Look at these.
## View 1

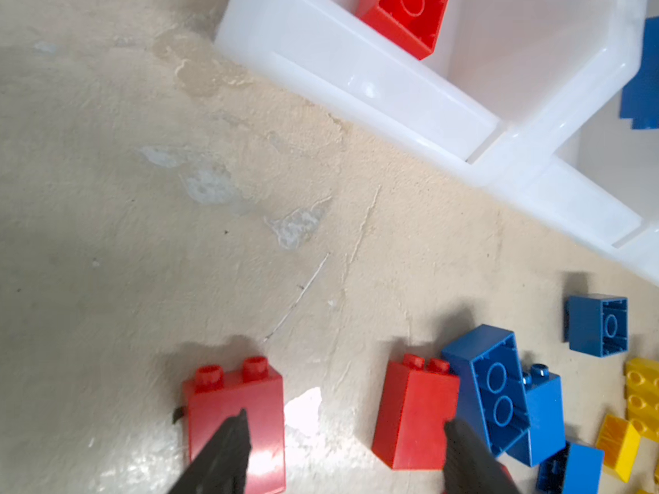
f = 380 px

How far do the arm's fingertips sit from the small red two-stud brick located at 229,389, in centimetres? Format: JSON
{"estimate_cm": 5.1}
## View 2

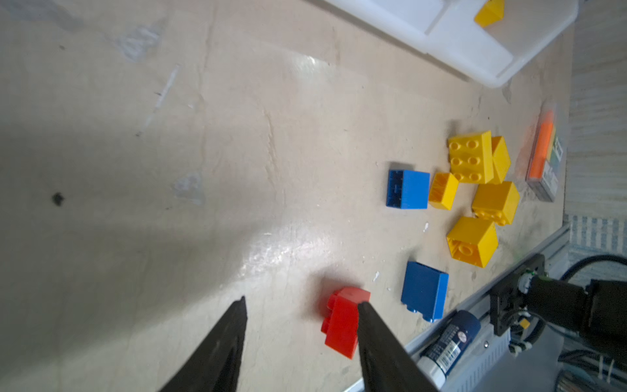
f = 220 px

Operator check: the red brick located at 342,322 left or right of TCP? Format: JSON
{"estimate": "right"}
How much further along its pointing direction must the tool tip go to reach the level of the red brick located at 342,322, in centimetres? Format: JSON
{"estimate_cm": 3.3}
